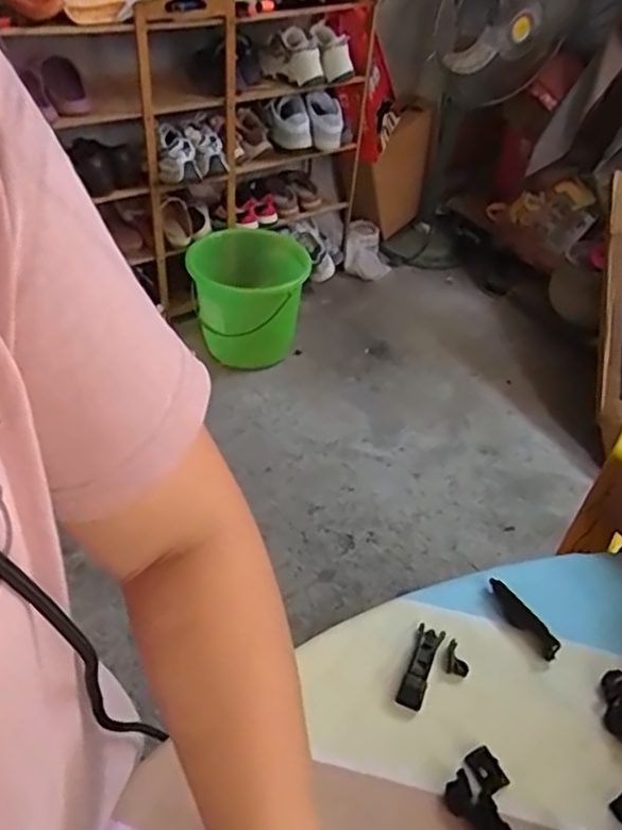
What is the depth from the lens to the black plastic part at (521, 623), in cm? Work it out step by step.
Edge pixels: (488, 581), (558, 651)
True span parallel to the image plane ≈ 7.8 cm
Span in pixels = √((558 - 488)² + (651 - 581)²) = 99 px
Focal length ≈ 700 px
Distance from the camera = focal length × true span / span in pixels = 700 × 7.8 / 99 = 55.2 cm
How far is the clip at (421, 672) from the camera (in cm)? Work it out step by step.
Edge pixels: (432, 628), (405, 707)
True span parallel to the image plane ≈ 6.1 cm
Span in pixels = √((432 - 405)² + (707 - 628)²) = 83 px
Distance from the camera = focal length × true span / span in pixels = 700 × 6.1 / 83 = 51.4 cm
